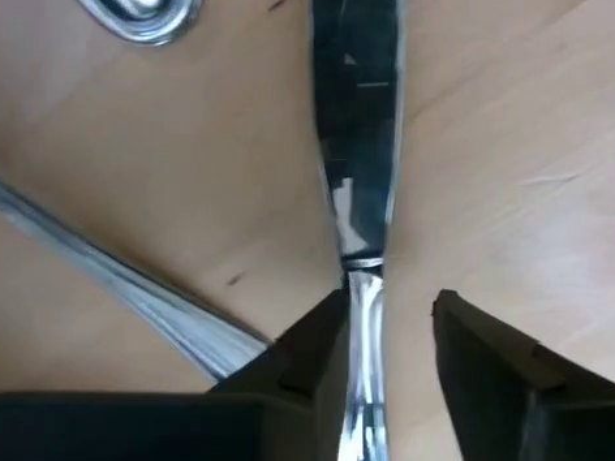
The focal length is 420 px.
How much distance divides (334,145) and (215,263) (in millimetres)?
42

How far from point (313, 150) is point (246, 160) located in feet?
0.050

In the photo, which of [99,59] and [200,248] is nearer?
[99,59]

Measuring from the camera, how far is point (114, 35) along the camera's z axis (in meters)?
0.083

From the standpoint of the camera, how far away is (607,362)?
14.1 cm

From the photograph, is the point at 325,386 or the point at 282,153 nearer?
the point at 325,386

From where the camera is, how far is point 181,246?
0.105 meters

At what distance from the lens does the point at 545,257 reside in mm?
117

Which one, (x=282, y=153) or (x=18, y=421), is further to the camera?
(x=282, y=153)

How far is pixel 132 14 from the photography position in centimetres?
8.0

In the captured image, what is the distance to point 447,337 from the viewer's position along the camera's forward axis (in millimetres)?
84

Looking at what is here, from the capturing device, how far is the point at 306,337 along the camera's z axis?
2.97 inches

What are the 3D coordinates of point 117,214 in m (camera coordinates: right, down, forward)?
(-0.043, -0.004, 0.100)

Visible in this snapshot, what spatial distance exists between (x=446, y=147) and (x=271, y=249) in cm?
5.0

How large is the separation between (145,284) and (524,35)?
0.106 metres

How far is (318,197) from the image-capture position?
10.1 cm

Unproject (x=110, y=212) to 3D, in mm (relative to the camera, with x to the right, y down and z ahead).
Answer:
(-45, -4, 99)

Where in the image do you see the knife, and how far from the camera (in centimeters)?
(357, 179), 9.6 centimeters
